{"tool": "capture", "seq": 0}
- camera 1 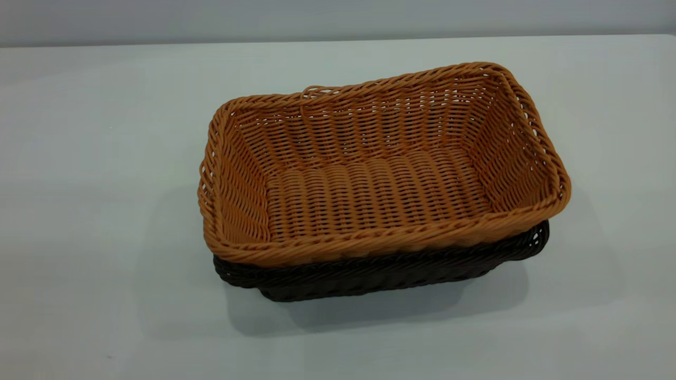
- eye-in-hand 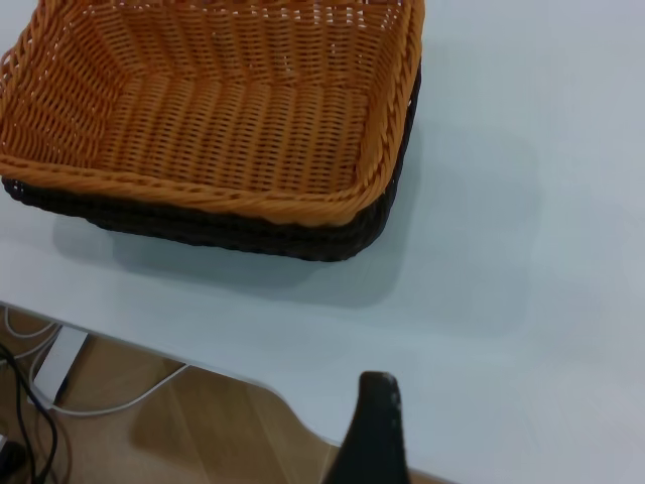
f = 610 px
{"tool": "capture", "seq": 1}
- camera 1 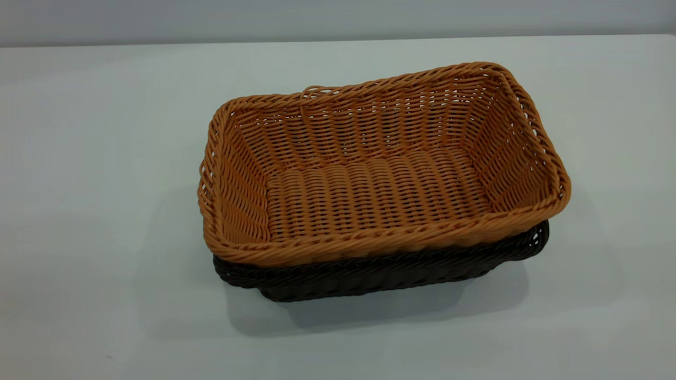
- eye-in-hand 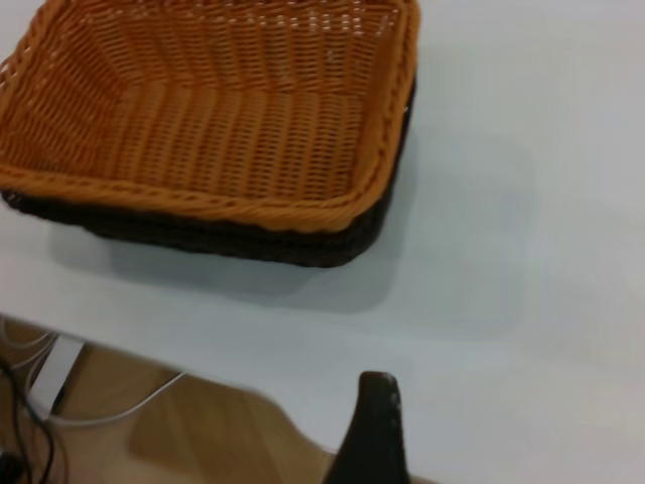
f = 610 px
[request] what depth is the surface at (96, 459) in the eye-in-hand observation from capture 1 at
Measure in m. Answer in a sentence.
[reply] The camera is separated from the surface at (96, 459) in the eye-in-hand observation from capture 1 by 1.333 m.
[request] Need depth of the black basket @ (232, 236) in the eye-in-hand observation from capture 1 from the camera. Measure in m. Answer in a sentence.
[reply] The z-distance from the camera to the black basket @ (232, 236) in the eye-in-hand observation from capture 1 is 0.421 m.
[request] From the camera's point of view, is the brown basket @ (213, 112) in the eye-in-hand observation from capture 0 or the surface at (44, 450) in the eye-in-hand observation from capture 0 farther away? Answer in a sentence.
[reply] Seen from the camera, of the surface at (44, 450) in the eye-in-hand observation from capture 0 and the brown basket @ (213, 112) in the eye-in-hand observation from capture 0 the further one is the surface at (44, 450) in the eye-in-hand observation from capture 0.
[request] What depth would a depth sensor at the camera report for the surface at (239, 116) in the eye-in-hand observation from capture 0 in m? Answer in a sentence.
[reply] The camera is separated from the surface at (239, 116) in the eye-in-hand observation from capture 0 by 0.542 m.
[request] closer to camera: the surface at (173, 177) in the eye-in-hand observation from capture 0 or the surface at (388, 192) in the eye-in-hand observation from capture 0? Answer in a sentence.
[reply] Between the surface at (173, 177) in the eye-in-hand observation from capture 0 and the surface at (388, 192) in the eye-in-hand observation from capture 0, the one that comes first in depth is the surface at (388, 192) in the eye-in-hand observation from capture 0.
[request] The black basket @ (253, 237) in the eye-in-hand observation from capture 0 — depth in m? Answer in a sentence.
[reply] Along the camera's viewing axis, the black basket @ (253, 237) in the eye-in-hand observation from capture 0 is 0.422 m out.
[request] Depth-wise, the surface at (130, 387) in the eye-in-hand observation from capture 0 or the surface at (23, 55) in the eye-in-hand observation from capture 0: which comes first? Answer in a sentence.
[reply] When the surface at (130, 387) in the eye-in-hand observation from capture 0 and the surface at (23, 55) in the eye-in-hand observation from capture 0 are compared by distance to the camera, the closer is the surface at (23, 55) in the eye-in-hand observation from capture 0.
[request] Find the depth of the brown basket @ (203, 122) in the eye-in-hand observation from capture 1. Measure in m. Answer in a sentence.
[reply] The estimated depth of the brown basket @ (203, 122) in the eye-in-hand observation from capture 1 from the camera is 0.549 m.
